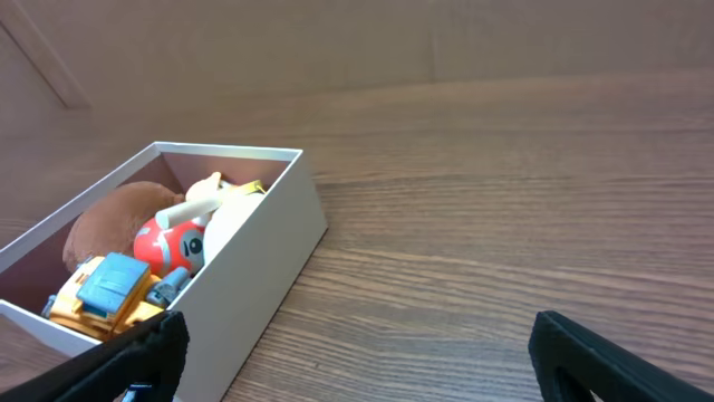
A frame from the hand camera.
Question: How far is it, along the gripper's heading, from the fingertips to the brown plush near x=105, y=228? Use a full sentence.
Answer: In the gripper's forward direction, the gap from the tips to the brown plush near x=105, y=228 measures 19.2 cm.

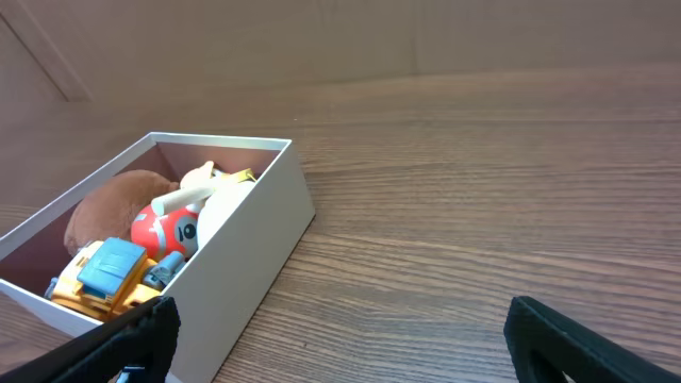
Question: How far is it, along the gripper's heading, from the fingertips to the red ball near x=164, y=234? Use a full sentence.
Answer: In the gripper's forward direction, the gap from the tips to the red ball near x=164, y=234 measures 17.3 cm.

